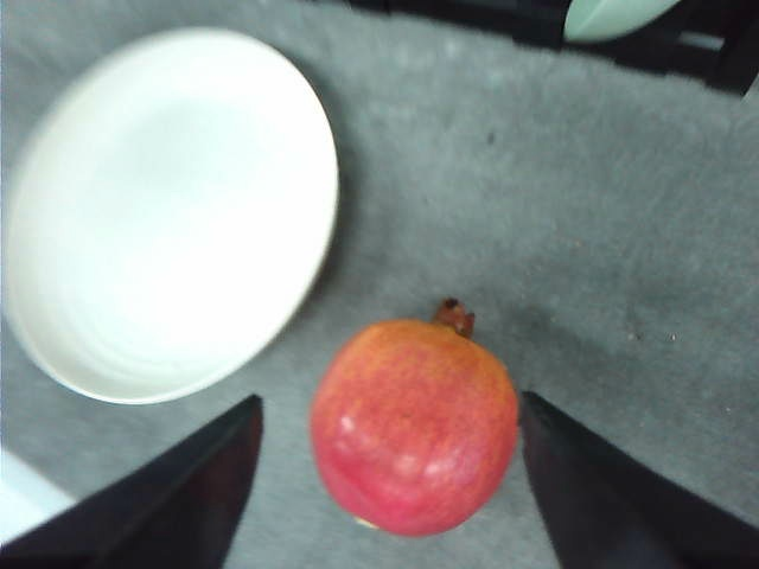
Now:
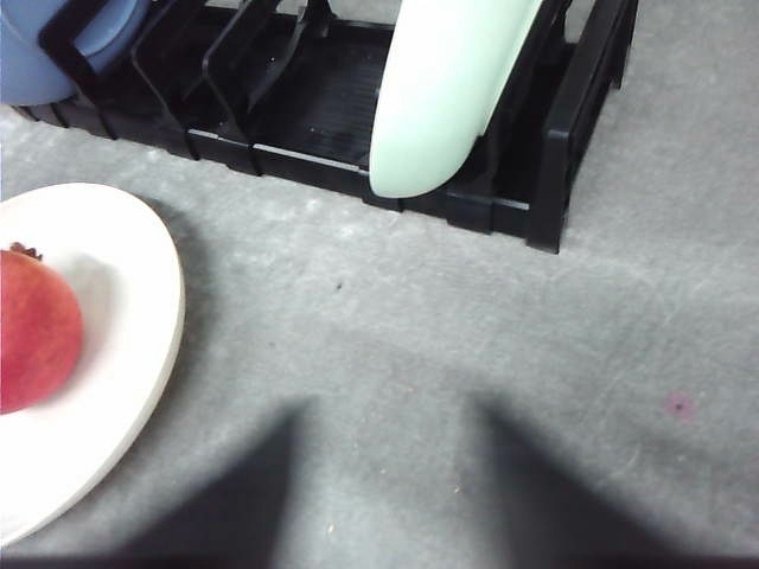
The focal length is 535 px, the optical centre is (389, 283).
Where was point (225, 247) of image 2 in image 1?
[361, 99]
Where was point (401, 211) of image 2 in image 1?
[558, 51]
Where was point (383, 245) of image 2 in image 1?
[538, 92]
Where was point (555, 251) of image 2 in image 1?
[740, 94]
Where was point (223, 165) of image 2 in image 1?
[345, 4]
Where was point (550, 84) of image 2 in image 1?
out of view
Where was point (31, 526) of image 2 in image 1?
[231, 369]
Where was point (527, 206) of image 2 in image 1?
[720, 45]
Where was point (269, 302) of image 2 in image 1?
[417, 158]
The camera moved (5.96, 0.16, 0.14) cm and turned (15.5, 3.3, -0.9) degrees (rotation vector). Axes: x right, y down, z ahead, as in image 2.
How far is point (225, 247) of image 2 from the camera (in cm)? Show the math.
Same point in image 1: (361, 99)
Lens distortion: small
With the camera's turn undone = (361, 99) rotated by (-15.5, -3.3, 0.9) degrees = (334, 249)
Disparity in x = 334 - 225 = 109 px
Pixels from centre = 334 - 389 = -55 px
Depth = (focal length · move right - pixels from centre · move ahead) / disparity = (535 · 5.96 - (-55) · 0.14) / 109 = (3188.6 - (-7.7)) / 109 = 3196.3 / 109 = 29.3 cm
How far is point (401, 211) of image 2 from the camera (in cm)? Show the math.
Same point in image 1: (558, 51)
Lens distortion: small
With the camera's turn undone = (558, 51) rotated by (-15.5, -3.3, 0.9) degrees = (516, 213)
Disparity in x = 516 - 401 = 115 px
Pixels from centre = 516 - 389 = 127 px
Depth = (focal length · move right - pixels from centre · move ahead) / disparity = (535 · 5.96 - 127 · 0.14) / 115 = (3188.6 - 17.78) / 115 = 3170.82 / 115 = 27.6 cm
